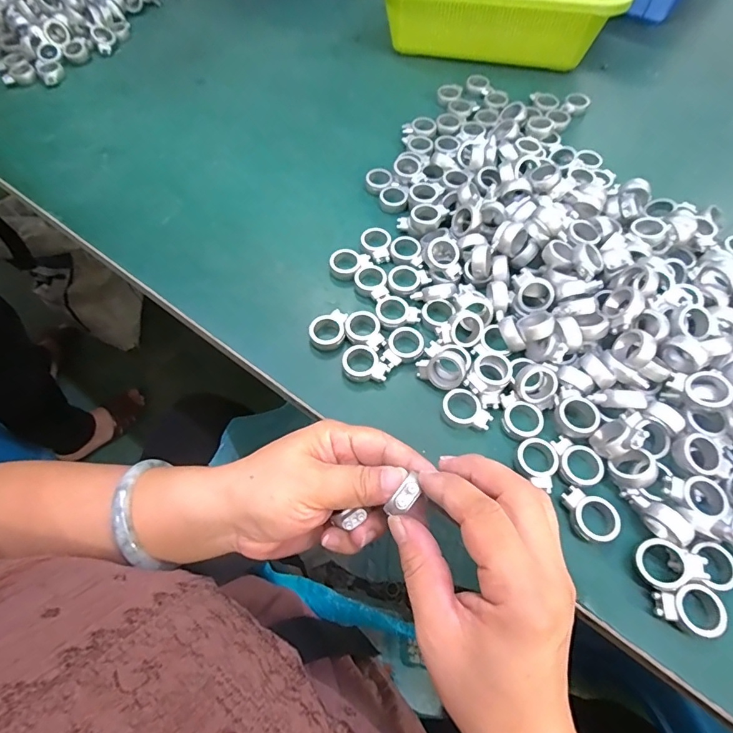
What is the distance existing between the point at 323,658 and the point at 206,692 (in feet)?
0.457

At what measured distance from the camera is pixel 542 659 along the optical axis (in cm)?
16.6

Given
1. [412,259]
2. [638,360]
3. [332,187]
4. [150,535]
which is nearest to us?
[150,535]

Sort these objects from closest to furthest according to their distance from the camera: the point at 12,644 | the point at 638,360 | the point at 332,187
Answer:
the point at 12,644 < the point at 638,360 < the point at 332,187

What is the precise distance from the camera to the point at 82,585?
20.5 centimetres

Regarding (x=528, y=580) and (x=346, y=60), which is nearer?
(x=528, y=580)

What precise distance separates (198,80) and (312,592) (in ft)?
1.780

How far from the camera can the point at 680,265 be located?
33.1 cm

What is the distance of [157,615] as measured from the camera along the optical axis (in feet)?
0.647

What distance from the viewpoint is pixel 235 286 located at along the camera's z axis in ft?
1.145

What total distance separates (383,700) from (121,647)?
20.5 centimetres

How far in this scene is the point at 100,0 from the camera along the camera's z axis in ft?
1.700

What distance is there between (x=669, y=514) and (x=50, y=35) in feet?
2.432

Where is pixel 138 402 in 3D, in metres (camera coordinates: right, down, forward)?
(-0.571, 0.090, 1.077)

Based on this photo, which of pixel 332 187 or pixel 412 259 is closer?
pixel 412 259

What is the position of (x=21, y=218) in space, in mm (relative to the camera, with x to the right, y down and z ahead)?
(-696, -299, 867)

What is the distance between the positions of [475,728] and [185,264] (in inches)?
13.96

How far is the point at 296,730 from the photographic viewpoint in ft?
0.612

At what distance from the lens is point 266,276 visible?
0.356 metres

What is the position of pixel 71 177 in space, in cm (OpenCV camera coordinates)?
(-28.0, -18.0, 40.8)

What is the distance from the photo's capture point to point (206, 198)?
39.9 centimetres

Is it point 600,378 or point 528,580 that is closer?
point 528,580

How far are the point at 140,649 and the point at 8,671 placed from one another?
0.044m
